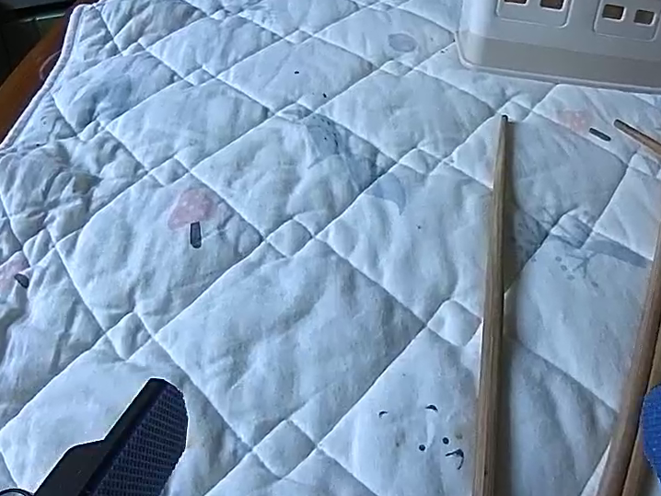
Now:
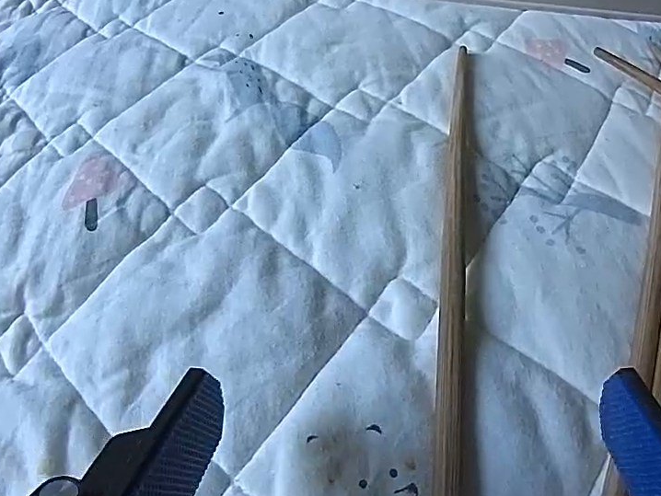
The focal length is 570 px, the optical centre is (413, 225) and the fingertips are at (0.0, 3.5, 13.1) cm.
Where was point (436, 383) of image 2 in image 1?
[479, 377]
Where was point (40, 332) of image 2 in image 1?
[149, 326]
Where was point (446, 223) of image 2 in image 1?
[489, 258]
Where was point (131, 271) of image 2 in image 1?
[232, 282]
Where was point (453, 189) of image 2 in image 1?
[495, 232]
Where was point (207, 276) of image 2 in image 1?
[299, 289]
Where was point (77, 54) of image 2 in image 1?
[168, 97]
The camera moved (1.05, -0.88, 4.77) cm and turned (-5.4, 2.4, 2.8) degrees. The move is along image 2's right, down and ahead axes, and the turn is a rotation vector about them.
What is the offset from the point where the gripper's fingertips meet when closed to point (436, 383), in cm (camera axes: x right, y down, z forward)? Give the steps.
Match in image 1: (479, 377)
Lens distortion: small
Without the rotation = (479, 377) rotated by (5.4, -2.4, -2.8) degrees = (460, 317)
Parallax in y = 317 − 383 = -66 px
Pixels from centre = 317 − 225 = 92 px
Depth = (focal length × move down − pixels from centre × move ahead) ÷ parallax = (570 × (-0.88) − 92 × 4.77) ÷ (-66) = (-501.6 − 438.84) ÷ (-66) = -940.44 ÷ (-66) = 14.2 cm
Right of the camera = (x − centre x) × depth ÷ focal length = (436 − 413) × 14.2 ÷ 570 = 0.6 cm
Down from the camera = (y − centre y) × depth ÷ focal length = (383 − 225) × 14.2 ÷ 570 = 3.9 cm
Offset = (right, down, depth) − fingertips = (0.6, 3.9, 14.2) − (0.0, 3.5, 13.1) = (0.6, 0.4, 1.1) cm
Would closing now pinch that exact spot? maybe
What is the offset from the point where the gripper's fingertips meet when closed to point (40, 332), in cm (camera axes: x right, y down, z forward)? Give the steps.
Match in image 1: (149, 326)
Lens distortion: too large to triangulate
Depth by eye ≈ 14.6 cm
Right of the camera ≈ -11.5 cm
Down from the camera ≈ 3.3 cm
Offset = (right, down, depth) − fingertips = (-11.5, 3.3, 14.6) − (0.0, 3.5, 13.1) = (-11.5, -0.2, 1.5) cm
Would closing now pinch that exact spot? no
